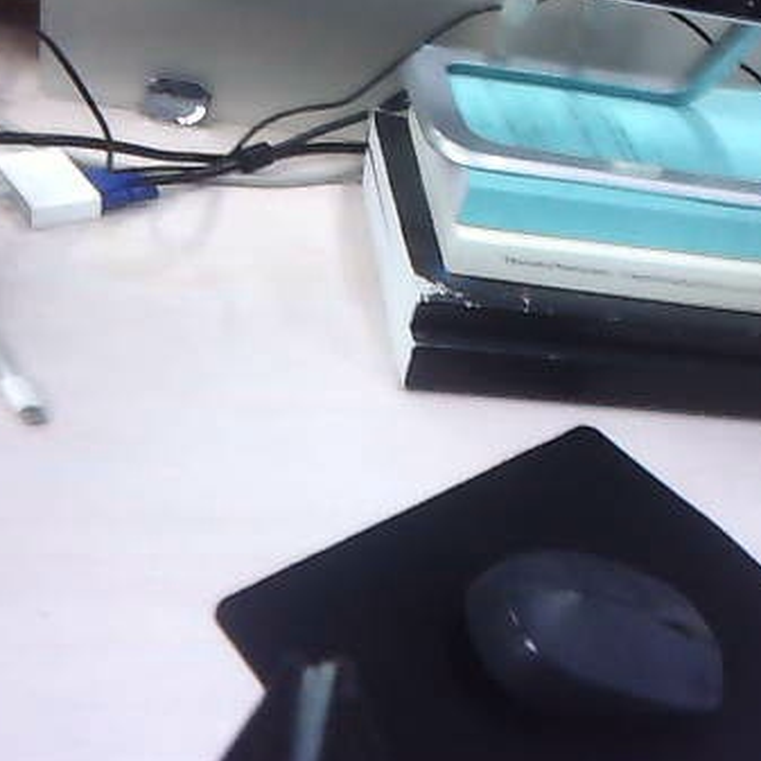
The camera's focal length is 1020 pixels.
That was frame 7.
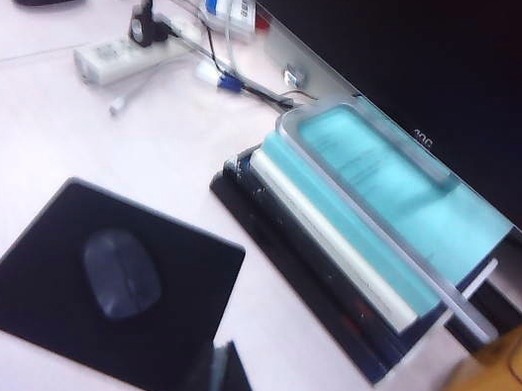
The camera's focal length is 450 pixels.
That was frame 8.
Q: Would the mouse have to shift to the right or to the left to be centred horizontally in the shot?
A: right
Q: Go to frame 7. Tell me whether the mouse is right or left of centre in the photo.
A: right
